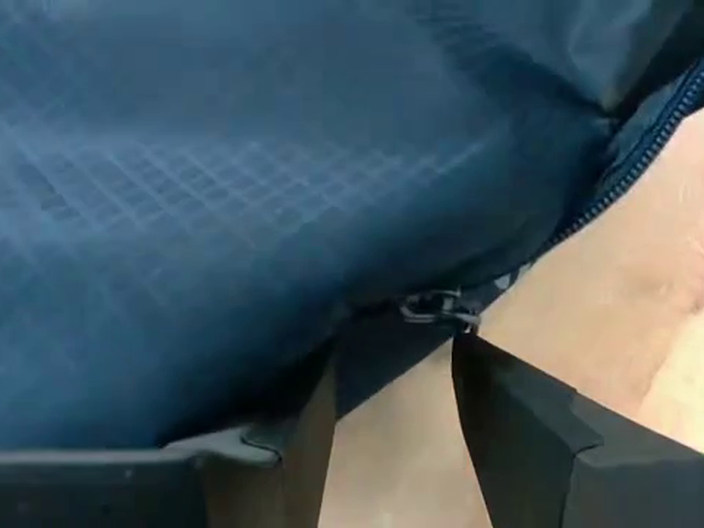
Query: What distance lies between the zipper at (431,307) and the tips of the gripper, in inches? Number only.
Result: 0.6
